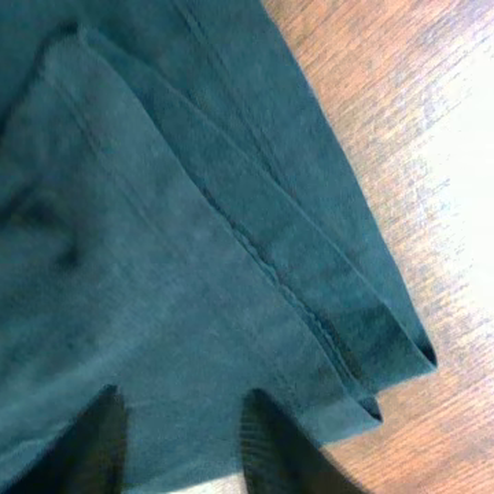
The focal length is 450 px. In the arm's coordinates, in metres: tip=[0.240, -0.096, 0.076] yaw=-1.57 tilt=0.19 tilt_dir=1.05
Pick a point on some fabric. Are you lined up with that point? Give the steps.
Fabric: at (59, 217)
Where the gripper would land: (220, 261)
Gap right in the image: about -0.066 m
Gap up in the image: about 0.015 m
Image right, in the arm's axes = (cos(yaw), sin(yaw)) = (cos(-1.57), sin(-1.57)) = (0.001, -1.000)
Image up, in the arm's axes = (-sin(yaw), cos(yaw)) = (1.000, 0.001)
Move = gap right * image right + gap up * image up = -0.066 * (0.001, -1.000) + 0.015 * (1.000, 0.001) = (0.015, 0.066) m
Target = tip + move = (0.240, -0.096) + (0.015, 0.066) = (0.255, -0.030) m
Length of the move = sqrt(0.015^2 + 0.066^2) = 0.068 m
Lined up (within 0.02 m)? 0.068 >= 0.02, so no
